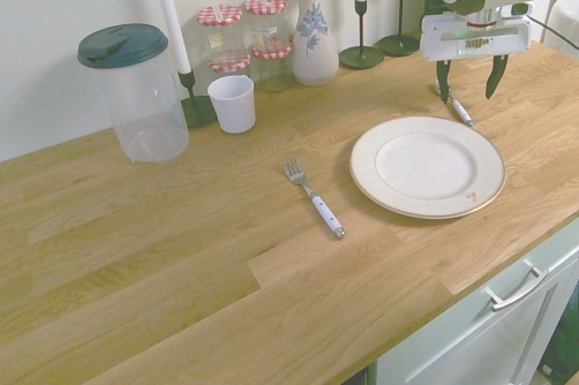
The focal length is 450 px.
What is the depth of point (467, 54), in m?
0.817
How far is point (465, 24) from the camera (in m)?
0.783
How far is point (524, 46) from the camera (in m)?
0.822
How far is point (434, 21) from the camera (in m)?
0.780
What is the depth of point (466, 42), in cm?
80.3
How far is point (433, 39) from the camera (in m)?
0.792
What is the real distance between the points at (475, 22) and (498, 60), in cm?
11.6
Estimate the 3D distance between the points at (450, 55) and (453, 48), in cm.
1.4
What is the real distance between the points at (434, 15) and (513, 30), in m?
0.148
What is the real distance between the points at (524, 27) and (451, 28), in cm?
13.1
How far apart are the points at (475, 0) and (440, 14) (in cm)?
17.6
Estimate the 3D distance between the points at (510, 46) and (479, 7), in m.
0.219
